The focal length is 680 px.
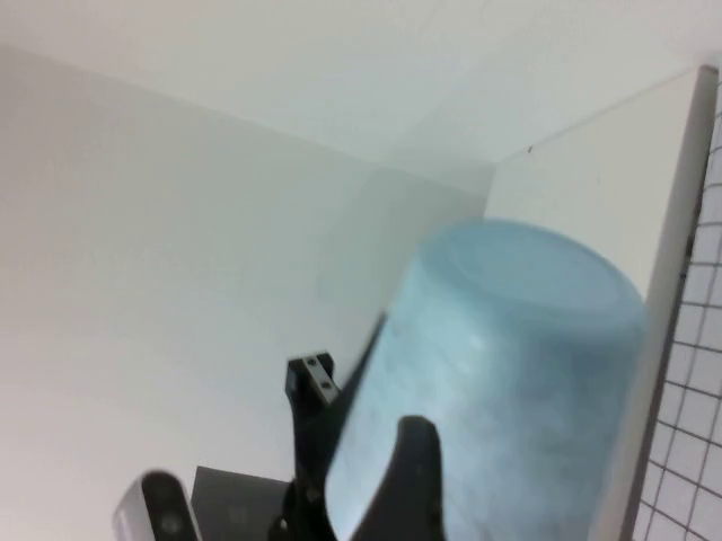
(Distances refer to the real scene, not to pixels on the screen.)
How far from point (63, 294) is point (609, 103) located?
3.001 feet

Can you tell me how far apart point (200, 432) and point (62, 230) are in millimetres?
428

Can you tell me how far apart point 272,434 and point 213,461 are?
114 mm

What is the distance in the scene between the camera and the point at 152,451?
121.4cm

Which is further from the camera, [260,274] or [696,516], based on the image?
[260,274]

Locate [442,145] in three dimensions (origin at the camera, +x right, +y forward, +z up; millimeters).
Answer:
(152, 1140, 223)

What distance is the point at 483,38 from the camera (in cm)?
77.7

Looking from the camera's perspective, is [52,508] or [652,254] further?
[52,508]

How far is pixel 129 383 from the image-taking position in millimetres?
1206

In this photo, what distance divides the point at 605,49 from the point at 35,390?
102.1 cm

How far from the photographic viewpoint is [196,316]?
1234 mm

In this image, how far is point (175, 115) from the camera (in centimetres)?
122.4

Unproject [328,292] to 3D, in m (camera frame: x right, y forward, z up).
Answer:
(-0.044, 1.294, -0.026)

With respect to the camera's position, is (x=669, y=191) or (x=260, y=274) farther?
(x=260, y=274)

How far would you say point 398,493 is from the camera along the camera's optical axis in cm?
8.9

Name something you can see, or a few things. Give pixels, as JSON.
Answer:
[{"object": "cup", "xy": [508, 383]}]

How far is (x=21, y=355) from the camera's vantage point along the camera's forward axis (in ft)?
3.844

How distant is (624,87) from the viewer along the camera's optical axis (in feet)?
2.634
